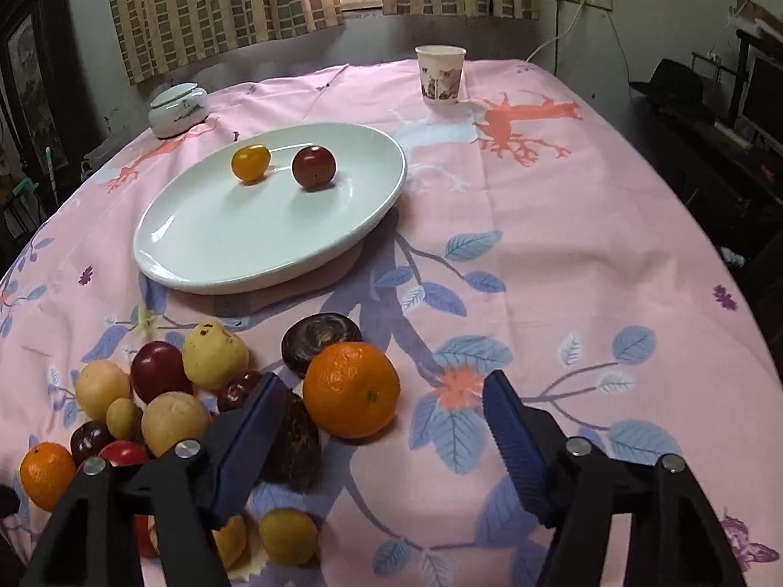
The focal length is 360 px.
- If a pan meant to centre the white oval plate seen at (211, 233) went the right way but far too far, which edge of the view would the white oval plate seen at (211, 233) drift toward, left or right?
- right
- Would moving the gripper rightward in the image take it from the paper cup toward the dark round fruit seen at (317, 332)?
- no
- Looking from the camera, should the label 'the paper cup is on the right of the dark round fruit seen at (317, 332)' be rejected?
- no
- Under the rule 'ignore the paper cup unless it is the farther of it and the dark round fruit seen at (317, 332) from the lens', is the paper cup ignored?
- no
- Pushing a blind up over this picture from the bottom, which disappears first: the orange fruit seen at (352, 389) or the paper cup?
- the orange fruit
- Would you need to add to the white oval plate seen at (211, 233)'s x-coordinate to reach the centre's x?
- yes
